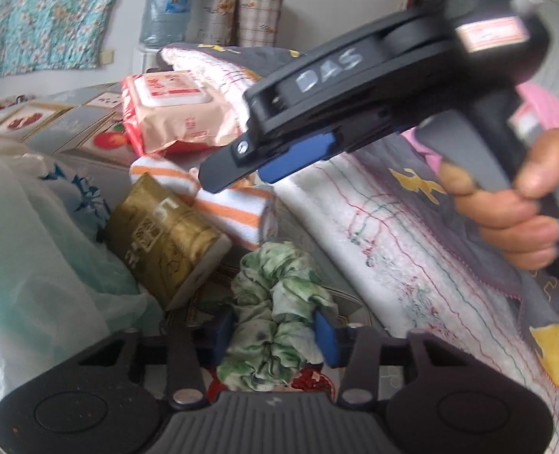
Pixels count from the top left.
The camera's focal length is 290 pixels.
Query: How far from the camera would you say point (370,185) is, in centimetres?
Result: 22.1 centimetres
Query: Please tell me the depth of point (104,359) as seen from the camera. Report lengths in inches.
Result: 2.8 inches
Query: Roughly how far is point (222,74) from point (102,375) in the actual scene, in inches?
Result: 13.4 inches
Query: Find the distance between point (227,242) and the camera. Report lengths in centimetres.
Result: 16.4 centimetres
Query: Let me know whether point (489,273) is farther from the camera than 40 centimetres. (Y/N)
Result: N
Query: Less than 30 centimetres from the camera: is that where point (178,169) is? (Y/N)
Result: Y
